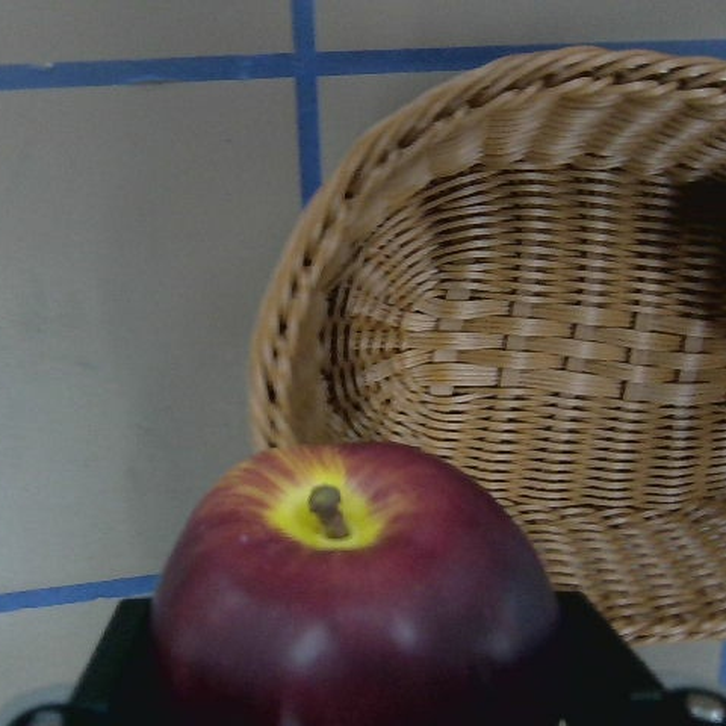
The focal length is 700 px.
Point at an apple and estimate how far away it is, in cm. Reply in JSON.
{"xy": [347, 583], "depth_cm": 12.1}
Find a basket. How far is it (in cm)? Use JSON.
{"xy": [505, 294], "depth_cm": 33.1}
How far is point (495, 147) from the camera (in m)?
0.297
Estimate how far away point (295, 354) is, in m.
0.270
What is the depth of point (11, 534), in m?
0.327
